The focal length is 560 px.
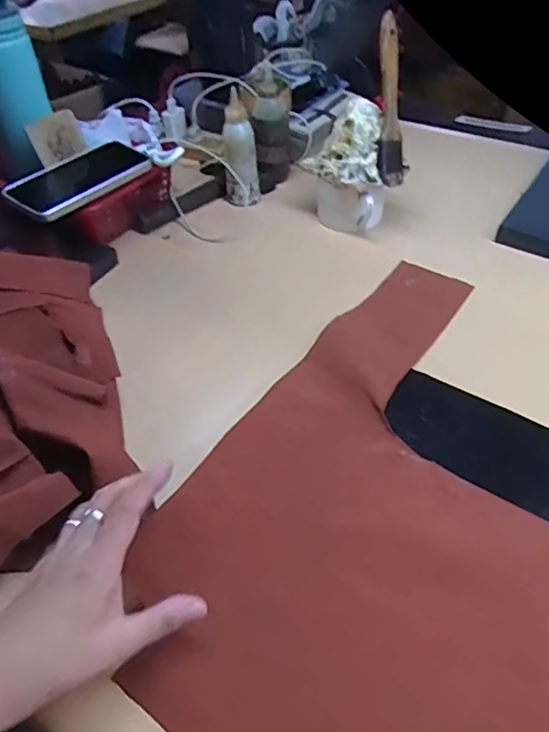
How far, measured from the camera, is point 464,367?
21.41 inches

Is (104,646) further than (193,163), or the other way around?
(193,163)

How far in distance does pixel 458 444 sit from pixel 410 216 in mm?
347

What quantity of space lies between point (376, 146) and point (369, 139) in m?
0.011

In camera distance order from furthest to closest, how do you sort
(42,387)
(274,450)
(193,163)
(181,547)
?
(193,163)
(42,387)
(274,450)
(181,547)

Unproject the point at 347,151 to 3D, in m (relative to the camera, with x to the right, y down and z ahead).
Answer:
(0.084, -0.246, 0.649)

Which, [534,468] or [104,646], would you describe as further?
[534,468]

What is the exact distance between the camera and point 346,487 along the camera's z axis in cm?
43.3

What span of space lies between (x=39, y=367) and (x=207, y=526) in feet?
0.730

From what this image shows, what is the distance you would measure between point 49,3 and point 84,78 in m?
0.264

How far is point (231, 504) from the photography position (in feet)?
1.330

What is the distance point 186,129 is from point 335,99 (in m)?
0.223

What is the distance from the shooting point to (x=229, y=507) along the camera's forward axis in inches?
15.90

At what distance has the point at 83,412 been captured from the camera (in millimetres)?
475

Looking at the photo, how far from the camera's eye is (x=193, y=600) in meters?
0.359

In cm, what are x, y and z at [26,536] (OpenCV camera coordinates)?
(-17.5, 12.2, 39.9)

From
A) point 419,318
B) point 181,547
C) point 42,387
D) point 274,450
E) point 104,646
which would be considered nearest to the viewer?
point 104,646

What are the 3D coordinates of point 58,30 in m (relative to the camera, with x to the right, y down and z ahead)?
(-0.579, -0.902, 1.550)

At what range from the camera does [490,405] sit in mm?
514

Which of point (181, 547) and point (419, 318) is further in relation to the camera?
point (419, 318)

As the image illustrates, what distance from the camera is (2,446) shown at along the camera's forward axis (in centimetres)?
44.7

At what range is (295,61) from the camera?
3.648 ft

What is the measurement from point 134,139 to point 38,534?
0.487m
